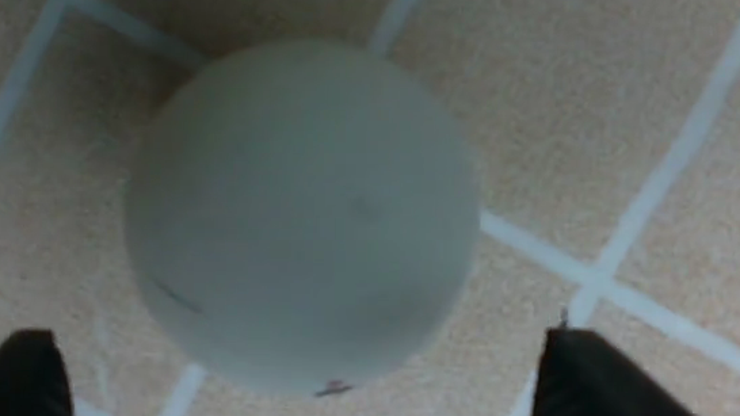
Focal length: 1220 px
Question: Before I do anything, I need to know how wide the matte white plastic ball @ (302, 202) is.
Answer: 0.038 m

